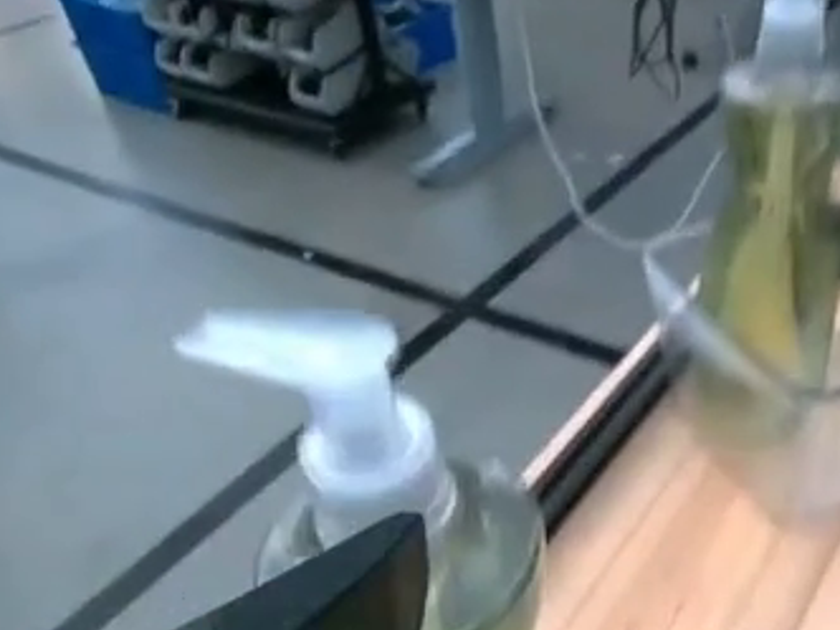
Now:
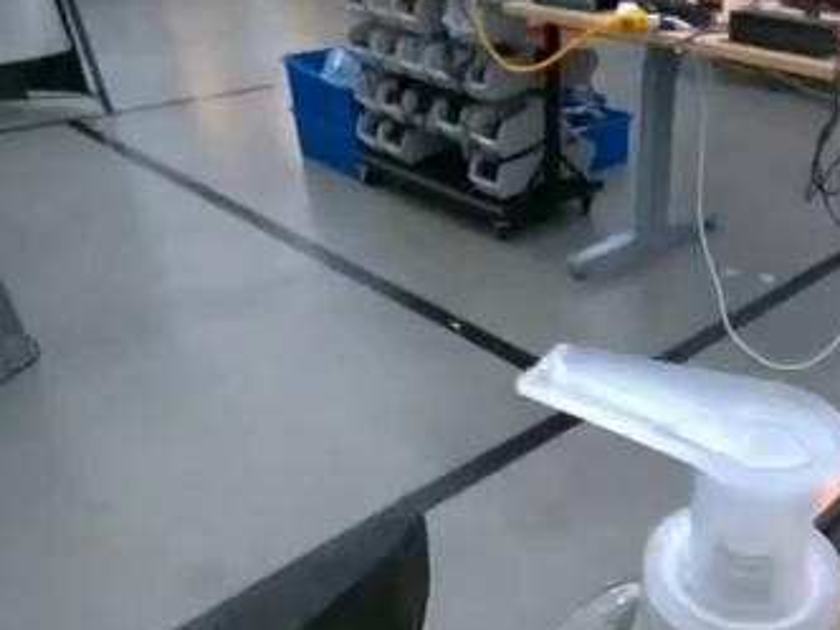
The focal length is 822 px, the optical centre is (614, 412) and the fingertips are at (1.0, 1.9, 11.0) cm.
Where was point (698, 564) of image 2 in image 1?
[334, 449]
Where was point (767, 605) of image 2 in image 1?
[383, 459]
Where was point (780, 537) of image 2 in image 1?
[378, 415]
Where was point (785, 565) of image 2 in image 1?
[387, 431]
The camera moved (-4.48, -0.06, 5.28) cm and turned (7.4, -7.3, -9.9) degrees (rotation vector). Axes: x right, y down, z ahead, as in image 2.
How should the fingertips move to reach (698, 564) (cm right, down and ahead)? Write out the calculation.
Same point in image 1: (334, 449)
Lens distortion: small
Corrected for the turn = (334, 449) rotated by (-7.4, 7.3, 9.9) degrees = (433, 514)
Shift in x = 433 - 698 = -265 px
Pixels from centre = 433 - 614 = -181 px
Depth = (focal length · move right - pixels from centre · move ahead) / shift = (822 · (-4.48) - (-181) · 5.28) / (-265) = (-3682.56 - (-955.68)) / (-265) = -2726.88 / (-265) = 10.3 cm
Right of the camera = (x - centre x) · depth / focal length = (698 - 614) · 10.3 / 822 = 1.1 cm
Down from the camera = (y - centre y) · depth / focal length = (564 - 412) · 10.3 / 822 = 1.9 cm
Offset = (right, down, depth) - fingertips = (1.1, 1.9, 10.3) - (1.0, 1.9, 11.0) = (0.1, 0.0, -0.7) cm
Is that point where the fingertips would close? yes
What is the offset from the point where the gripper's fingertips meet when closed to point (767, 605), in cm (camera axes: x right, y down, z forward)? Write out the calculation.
Same point in image 1: (383, 459)
Lens distortion: small
Corrected for the turn = (383, 459) rotated by (-7.4, 7.3, 9.9) degrees = (477, 532)
Shift in x = 477 - 767 = -290 px
Pixels from centre = 477 - 614 = -137 px
Depth = (focal length · move right - pixels from centre · move ahead) / shift = (822 · (-4.48) - (-137) · 5.28) / (-290) = (-3682.56 - (-723.36)) / (-290) = -2959.2 / (-290) = 10.2 cm
Right of the camera = (x - centre x) · depth / focal length = (767 - 614) · 10.2 / 822 = 1.9 cm
Down from the camera = (y - centre y) · depth / focal length = (605 - 412) · 10.2 / 822 = 2.4 cm
Offset = (right, down, depth) - fingertips = (1.9, 2.4, 10.2) - (1.0, 1.9, 11.0) = (0.9, 0.5, -0.8) cm
Is that point where the fingertips would close? yes
